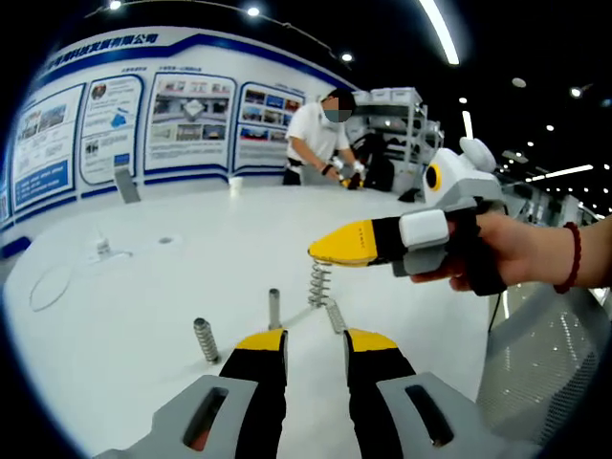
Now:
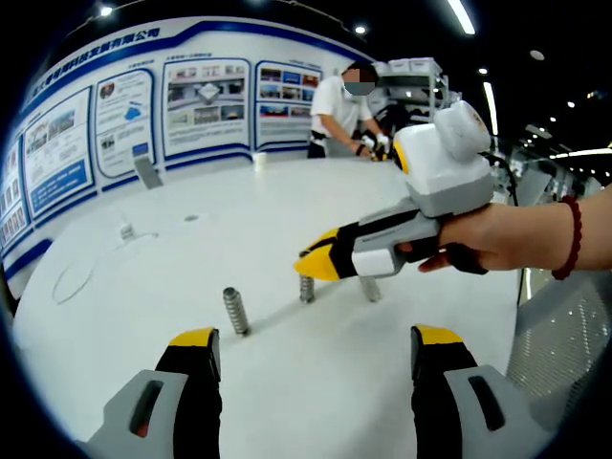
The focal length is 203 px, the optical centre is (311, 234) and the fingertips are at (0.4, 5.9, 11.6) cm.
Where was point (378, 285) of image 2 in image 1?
[342, 316]
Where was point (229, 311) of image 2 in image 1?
[199, 340]
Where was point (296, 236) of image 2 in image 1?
[267, 267]
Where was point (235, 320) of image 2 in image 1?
[206, 349]
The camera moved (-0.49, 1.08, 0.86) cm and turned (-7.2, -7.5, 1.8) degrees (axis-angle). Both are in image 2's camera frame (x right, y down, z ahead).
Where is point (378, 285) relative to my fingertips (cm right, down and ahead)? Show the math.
In image 1: (342, 316)
Lens distortion: small
Without the rotation = (342, 316) rotated by (7.2, 7.5, -1.8) degrees = (370, 288)
Parallax in x = 370 − 378 = -8 px, too small to triangulate
Depth ≈ 24.6 cm
Right of the camera ≈ 8.6 cm
Down from the camera ≈ 6.6 cm
Offset = (right, down, depth) − fingertips = (8.6, 6.6, 24.6) − (0.4, 5.9, 11.6) = (8.2, 0.7, 13.0) cm
Would the fingertips close on that exact spot? no
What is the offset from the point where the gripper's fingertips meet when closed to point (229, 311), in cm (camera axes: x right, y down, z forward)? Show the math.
In image 1: (199, 340)
Lens distortion: too large to triangulate
Depth ≈ 15.8 cm
Right of the camera ≈ -7.2 cm
Down from the camera ≈ 6.7 cm
Offset = (right, down, depth) − fingertips = (-7.2, 6.7, 15.8) − (0.4, 5.9, 11.6) = (-7.6, 0.8, 4.2) cm
Would the fingertips close on that exact spot? no
